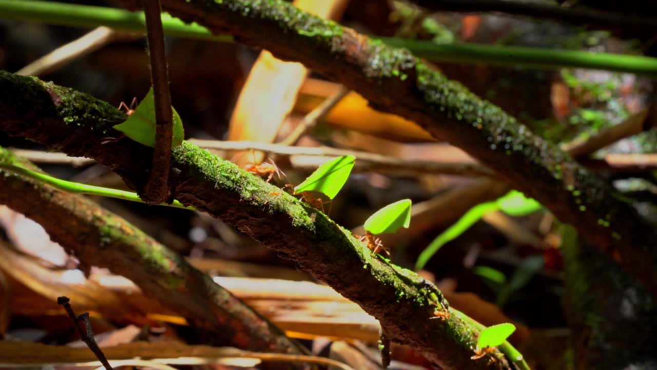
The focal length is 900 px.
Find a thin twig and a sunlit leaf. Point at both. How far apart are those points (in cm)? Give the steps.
Thin twig: pixel (70, 52), depth: about 23.4 cm
Sunlit leaf: pixel (455, 231), depth: about 26.6 cm
Offset in the image plane: about 11.5 cm
Depth offset = 26.6 - 23.4 = 3.2 cm
Straight-line distance = sqrt(offset in the image plane^2 + depth offset^2) = sqrt(11.5^2 + 3.2^2) = 11.9 cm
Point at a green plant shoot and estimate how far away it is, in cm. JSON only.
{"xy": [474, 215], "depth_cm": 26.8}
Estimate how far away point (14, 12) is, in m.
0.201
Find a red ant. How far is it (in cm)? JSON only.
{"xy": [308, 198], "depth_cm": 16.7}
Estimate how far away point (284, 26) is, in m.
0.195
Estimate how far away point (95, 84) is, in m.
0.353
